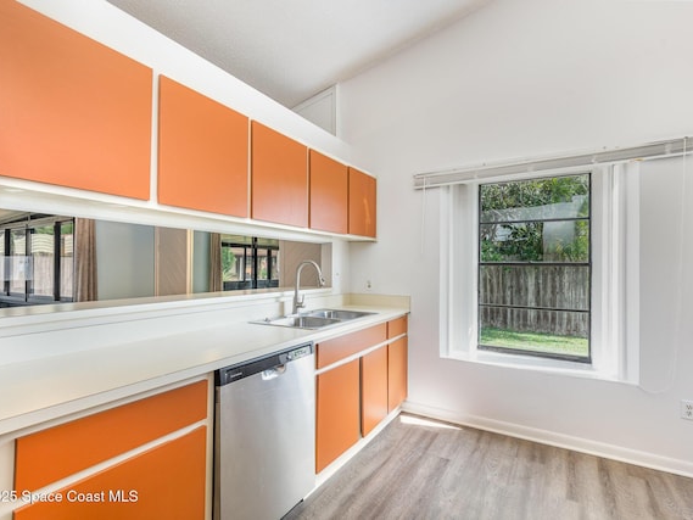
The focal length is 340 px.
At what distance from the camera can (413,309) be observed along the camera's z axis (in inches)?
114

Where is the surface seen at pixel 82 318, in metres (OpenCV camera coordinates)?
(-1.08, 0.24, 1.46)

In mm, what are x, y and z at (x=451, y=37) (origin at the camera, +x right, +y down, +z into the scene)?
(869, -1839, 2803)

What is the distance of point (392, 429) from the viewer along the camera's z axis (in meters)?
2.60

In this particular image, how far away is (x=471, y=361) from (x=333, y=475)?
4.35 feet

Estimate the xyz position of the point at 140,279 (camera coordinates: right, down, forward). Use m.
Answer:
(-1.05, 0.10, 1.81)

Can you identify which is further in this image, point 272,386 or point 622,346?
point 622,346

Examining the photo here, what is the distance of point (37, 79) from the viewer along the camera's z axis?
3.77ft

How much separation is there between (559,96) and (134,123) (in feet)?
8.54

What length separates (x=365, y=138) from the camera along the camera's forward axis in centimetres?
318

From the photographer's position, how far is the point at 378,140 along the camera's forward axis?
3.11 metres

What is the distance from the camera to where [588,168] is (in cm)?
226

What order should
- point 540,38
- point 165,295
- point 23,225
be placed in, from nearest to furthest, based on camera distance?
point 23,225 < point 165,295 < point 540,38

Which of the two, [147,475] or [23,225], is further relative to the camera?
[23,225]

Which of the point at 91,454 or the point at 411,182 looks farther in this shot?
the point at 411,182

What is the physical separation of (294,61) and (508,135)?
1.81 metres

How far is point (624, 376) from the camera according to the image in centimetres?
216

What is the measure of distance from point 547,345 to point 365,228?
1.73 metres

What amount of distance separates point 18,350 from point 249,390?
2.69 ft

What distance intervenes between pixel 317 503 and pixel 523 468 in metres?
1.27

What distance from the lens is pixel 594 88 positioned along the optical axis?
224 centimetres

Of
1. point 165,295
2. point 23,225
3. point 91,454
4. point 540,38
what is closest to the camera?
point 91,454

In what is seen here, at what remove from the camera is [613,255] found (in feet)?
7.64
